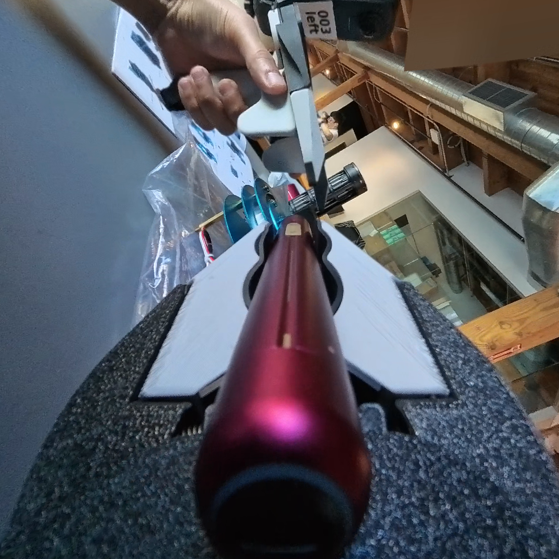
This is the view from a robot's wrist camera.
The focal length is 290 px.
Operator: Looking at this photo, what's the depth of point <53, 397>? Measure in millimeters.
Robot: 113 millimeters
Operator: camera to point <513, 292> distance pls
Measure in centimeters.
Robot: 385.9 centimeters
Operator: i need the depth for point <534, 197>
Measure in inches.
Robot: 94.8 inches
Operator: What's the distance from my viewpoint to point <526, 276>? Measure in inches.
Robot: 145.3 inches
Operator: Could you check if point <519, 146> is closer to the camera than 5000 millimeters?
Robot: yes
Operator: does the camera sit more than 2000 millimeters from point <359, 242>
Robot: yes
